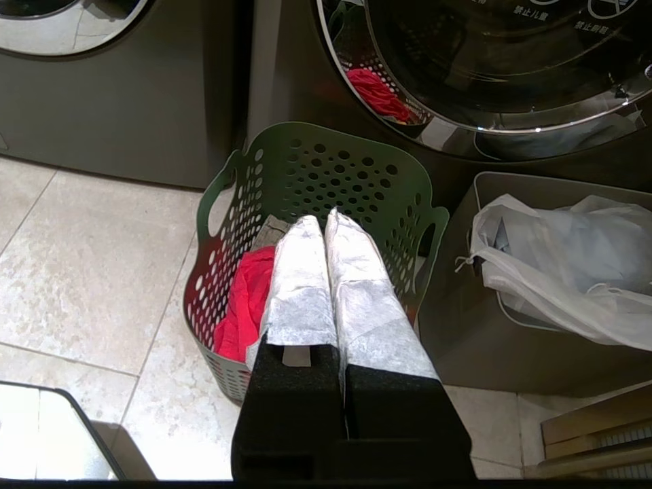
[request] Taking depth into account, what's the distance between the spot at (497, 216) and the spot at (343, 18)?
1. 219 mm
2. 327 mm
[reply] 2.
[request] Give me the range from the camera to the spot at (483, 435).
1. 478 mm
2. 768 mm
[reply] 2.
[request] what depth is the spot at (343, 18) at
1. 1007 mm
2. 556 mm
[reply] 2.
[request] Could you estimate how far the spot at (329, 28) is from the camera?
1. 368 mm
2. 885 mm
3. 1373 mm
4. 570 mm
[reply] 4.
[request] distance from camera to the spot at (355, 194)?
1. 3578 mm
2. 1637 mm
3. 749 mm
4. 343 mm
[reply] 3.
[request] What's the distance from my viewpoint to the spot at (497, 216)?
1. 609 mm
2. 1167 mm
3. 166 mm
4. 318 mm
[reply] 1.
